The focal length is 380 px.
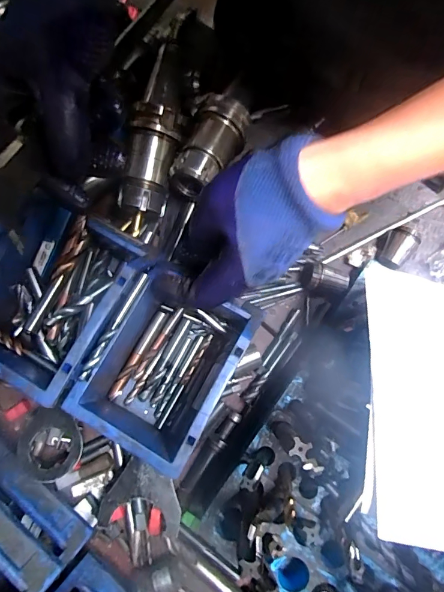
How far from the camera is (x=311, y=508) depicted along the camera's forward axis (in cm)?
32.5

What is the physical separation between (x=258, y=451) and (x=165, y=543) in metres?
0.130

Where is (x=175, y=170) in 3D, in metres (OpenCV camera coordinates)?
(-0.046, -0.124, 0.379)

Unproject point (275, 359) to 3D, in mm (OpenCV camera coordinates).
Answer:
(55, 65, 390)

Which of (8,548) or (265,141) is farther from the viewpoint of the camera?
(265,141)

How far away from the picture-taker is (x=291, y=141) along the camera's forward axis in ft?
0.745

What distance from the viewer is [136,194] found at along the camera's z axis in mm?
375

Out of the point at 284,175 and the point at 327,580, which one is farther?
the point at 327,580

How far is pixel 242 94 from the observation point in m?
0.420

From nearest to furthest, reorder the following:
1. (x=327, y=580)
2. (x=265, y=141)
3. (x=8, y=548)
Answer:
(x=8, y=548), (x=327, y=580), (x=265, y=141)

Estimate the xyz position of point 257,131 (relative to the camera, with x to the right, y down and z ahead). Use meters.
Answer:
(0.041, -0.190, 0.445)

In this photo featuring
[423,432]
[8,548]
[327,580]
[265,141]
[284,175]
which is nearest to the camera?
[284,175]

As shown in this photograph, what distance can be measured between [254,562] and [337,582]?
0.371 ft

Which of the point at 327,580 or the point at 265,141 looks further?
the point at 265,141

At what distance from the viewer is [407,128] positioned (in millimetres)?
216

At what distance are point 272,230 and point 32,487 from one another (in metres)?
0.309

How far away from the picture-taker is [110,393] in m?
0.356

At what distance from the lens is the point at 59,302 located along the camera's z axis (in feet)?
1.073

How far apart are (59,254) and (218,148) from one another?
186 mm

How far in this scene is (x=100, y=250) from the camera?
13.92 inches

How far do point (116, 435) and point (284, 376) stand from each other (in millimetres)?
174

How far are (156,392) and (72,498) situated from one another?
0.130 metres

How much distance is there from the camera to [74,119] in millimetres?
248
